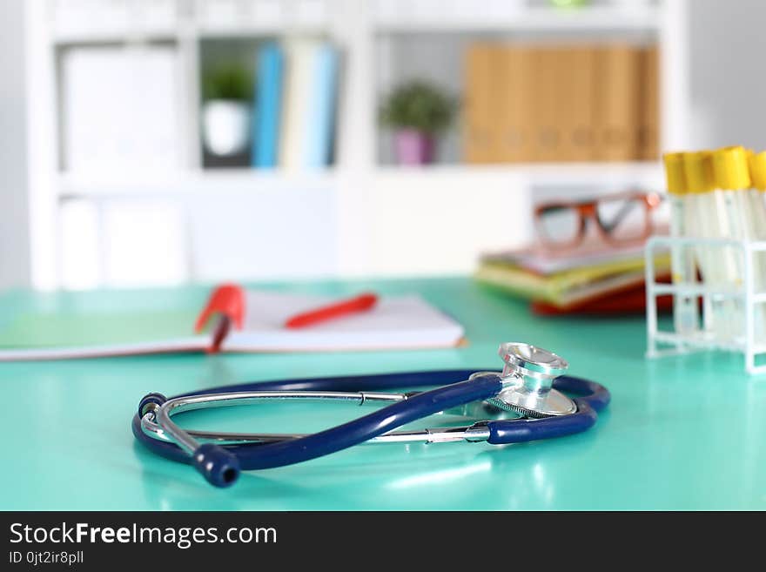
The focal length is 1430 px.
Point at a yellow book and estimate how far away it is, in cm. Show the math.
Pixel: (567, 279)
Edges: (479, 281), (668, 271)
Apparent span = √((668 - 479)² + (281 - 271)²) = 189 px
Actual span ≈ 19.6 cm
Distance from the camera = focal length · actual span / apparent span = 1430 · 19.6 / 189 = 148.3 cm
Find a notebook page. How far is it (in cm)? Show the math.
Pixel: (341, 329)
Edges: (233, 331), (461, 327)
Apparent span = √((461 - 233)² + (331 - 327)²) = 228 px
Actual span ≈ 21.3 cm
Distance from the camera = focal length · actual span / apparent span = 1430 · 21.3 / 228 = 133.6 cm
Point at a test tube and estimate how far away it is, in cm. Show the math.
Pixel: (731, 227)
Edges: (731, 147), (733, 337)
Apparent span = √((733 - 731)² + (337 - 147)²) = 190 px
Actual span ≈ 15.1 cm
Distance from the camera = focal length · actual span / apparent span = 1430 · 15.1 / 190 = 113.6 cm
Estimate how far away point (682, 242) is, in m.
1.164
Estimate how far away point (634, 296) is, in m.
1.482
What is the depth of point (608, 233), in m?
1.556
